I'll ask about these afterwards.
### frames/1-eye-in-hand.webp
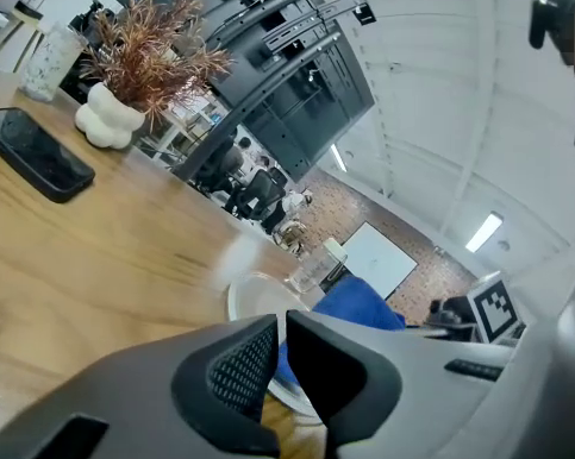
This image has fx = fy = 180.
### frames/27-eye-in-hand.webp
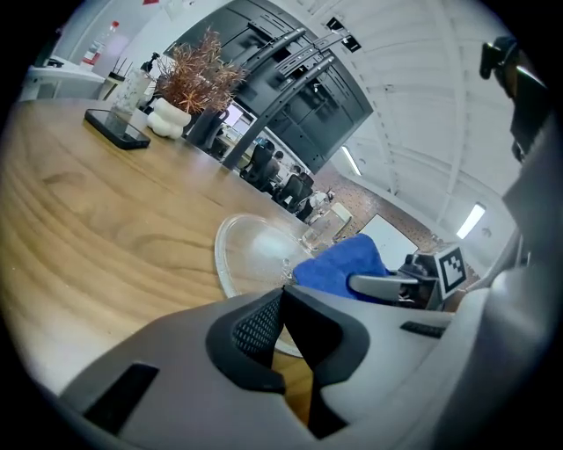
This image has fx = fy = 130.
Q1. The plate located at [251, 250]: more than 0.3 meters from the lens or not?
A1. No

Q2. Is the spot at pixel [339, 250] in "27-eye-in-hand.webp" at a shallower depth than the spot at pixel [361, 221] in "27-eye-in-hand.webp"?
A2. Yes

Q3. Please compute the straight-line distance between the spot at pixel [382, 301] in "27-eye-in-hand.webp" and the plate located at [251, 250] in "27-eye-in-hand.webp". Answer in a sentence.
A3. Measured point to point, the spot at pixel [382, 301] in "27-eye-in-hand.webp" and the plate located at [251, 250] in "27-eye-in-hand.webp" are 0.21 meters apart.

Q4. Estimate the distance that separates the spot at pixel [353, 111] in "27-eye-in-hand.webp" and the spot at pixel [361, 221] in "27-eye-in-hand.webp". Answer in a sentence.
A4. The distance separating the spot at pixel [353, 111] in "27-eye-in-hand.webp" and the spot at pixel [361, 221] in "27-eye-in-hand.webp" is roughly 3.22 meters.

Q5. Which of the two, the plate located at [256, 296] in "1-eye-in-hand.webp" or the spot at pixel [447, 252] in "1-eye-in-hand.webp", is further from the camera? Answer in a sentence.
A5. Comparing how far the plate located at [256, 296] in "1-eye-in-hand.webp" and the spot at pixel [447, 252] in "1-eye-in-hand.webp" are from the camera, the farther is the spot at pixel [447, 252] in "1-eye-in-hand.webp".

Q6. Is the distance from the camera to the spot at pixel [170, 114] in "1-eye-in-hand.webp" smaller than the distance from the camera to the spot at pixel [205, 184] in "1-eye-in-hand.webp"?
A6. Yes

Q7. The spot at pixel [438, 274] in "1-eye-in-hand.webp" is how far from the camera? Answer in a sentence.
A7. The range from the camera to the spot at pixel [438, 274] in "1-eye-in-hand.webp" is 2.81 meters.

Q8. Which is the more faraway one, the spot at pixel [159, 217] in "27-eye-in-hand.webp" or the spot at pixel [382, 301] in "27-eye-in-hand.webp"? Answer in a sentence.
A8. Between the spot at pixel [159, 217] in "27-eye-in-hand.webp" and the spot at pixel [382, 301] in "27-eye-in-hand.webp", the one lying at greater depth is the spot at pixel [382, 301] in "27-eye-in-hand.webp".

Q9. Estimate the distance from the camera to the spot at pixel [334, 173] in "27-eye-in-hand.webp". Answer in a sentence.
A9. The camera sees the spot at pixel [334, 173] in "27-eye-in-hand.webp" at a depth of 4.13 meters.

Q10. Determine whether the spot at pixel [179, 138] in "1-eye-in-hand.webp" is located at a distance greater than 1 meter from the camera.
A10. Yes

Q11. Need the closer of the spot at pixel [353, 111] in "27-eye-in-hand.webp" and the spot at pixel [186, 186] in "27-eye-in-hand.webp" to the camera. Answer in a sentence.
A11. Between the spot at pixel [353, 111] in "27-eye-in-hand.webp" and the spot at pixel [186, 186] in "27-eye-in-hand.webp", the lens is nearest to the spot at pixel [186, 186] in "27-eye-in-hand.webp".

